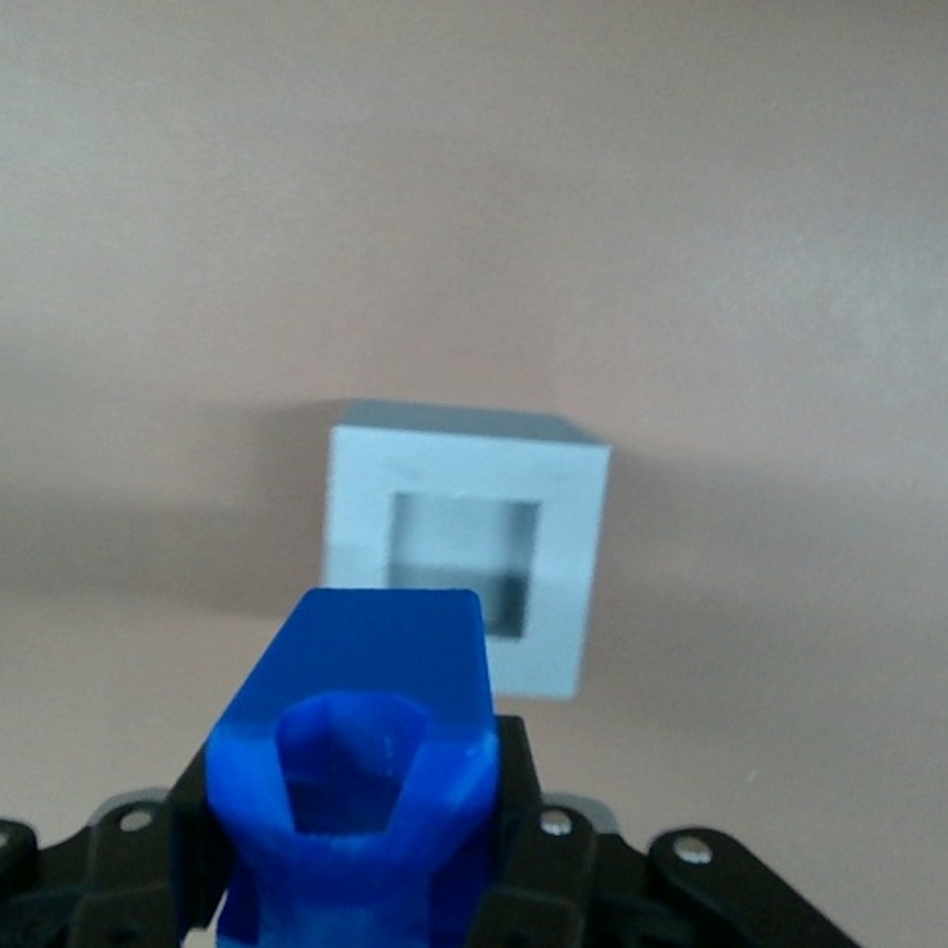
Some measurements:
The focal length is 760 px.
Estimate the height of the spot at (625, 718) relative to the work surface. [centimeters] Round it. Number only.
0
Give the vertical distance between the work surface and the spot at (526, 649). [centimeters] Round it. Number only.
8
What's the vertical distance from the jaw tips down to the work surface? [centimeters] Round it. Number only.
18
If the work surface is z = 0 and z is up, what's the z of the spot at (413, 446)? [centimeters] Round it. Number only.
8
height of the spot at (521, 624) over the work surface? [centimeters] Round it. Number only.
7
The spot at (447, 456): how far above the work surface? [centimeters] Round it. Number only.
8
